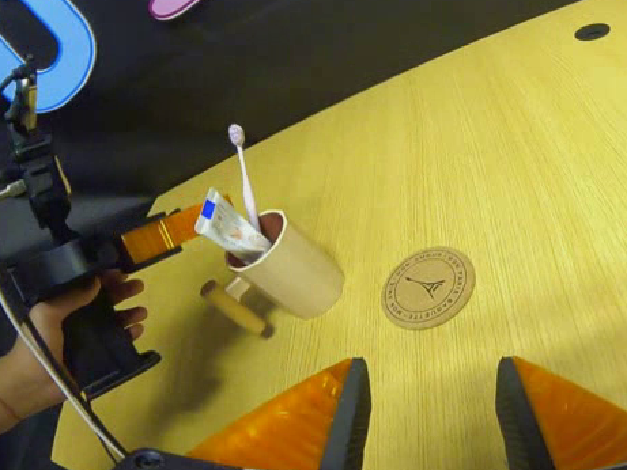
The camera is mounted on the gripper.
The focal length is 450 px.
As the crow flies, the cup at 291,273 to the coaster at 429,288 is 120 mm.
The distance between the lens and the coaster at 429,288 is 361 mm.
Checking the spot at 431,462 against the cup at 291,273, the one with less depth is the spot at 431,462.
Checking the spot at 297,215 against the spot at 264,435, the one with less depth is the spot at 264,435.
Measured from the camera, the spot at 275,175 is 696 mm away.
